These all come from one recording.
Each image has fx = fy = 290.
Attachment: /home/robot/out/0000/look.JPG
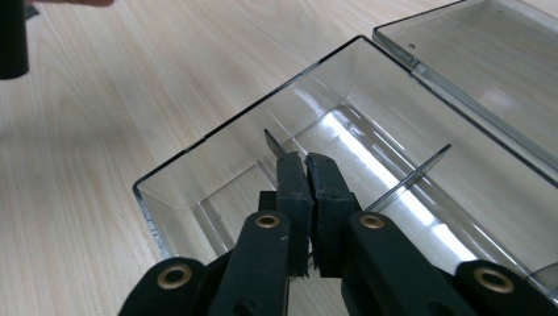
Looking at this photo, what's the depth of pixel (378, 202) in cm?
Approximately 13.3 centimetres
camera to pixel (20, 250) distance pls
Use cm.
Approximately 16.0 centimetres
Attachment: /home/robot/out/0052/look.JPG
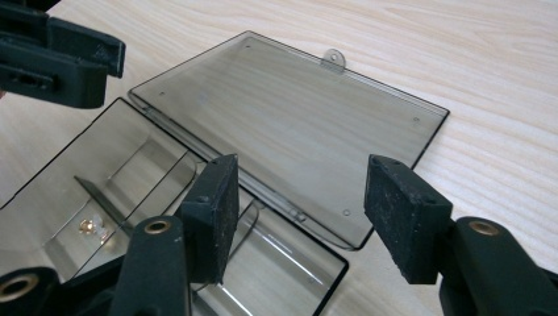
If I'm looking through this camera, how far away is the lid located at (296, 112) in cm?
Approximately 21.5 centimetres
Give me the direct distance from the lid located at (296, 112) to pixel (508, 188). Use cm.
Approximately 13.8 centimetres
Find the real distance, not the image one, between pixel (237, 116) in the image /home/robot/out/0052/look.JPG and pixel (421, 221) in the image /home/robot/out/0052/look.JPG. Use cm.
Approximately 17.5 centimetres
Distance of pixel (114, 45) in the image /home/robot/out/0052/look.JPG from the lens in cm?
Approximately 17.0 centimetres
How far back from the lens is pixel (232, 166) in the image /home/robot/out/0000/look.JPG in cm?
Approximately 15.0 centimetres
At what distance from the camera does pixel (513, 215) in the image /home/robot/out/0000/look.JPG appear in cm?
Approximately 12.1 centimetres
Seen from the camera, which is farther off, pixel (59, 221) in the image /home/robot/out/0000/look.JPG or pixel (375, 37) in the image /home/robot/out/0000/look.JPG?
Pixel (59, 221) in the image /home/robot/out/0000/look.JPG
